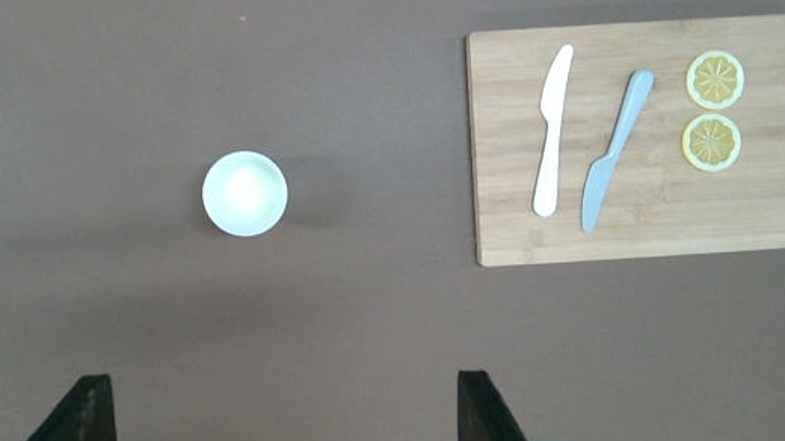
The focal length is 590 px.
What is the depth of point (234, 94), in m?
0.60
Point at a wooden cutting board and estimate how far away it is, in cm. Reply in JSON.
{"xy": [663, 209], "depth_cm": 58.9}
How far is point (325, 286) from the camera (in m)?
0.61
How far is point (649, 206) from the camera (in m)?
0.59
